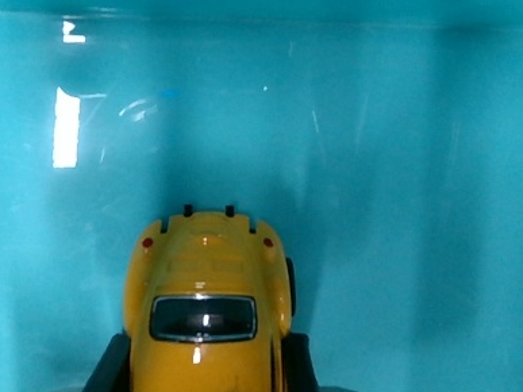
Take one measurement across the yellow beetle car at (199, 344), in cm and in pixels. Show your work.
Actual size ~ 3.8 cm
Endpoints: (131, 344), (280, 344)
Size in pixels = 280 - 131 = 149 px
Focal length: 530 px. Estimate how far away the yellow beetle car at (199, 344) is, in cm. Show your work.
Depth = focal length * actual size / size in pixels = 530 * 3.8 / 149 = 13.5 cm
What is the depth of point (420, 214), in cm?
16.7
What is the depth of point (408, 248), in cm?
16.8
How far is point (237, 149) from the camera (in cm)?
15.7
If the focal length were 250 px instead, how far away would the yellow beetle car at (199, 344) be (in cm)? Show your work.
Depth = focal length * actual size / size in pixels = 250 * 3.8 / 149 = 6.4 cm
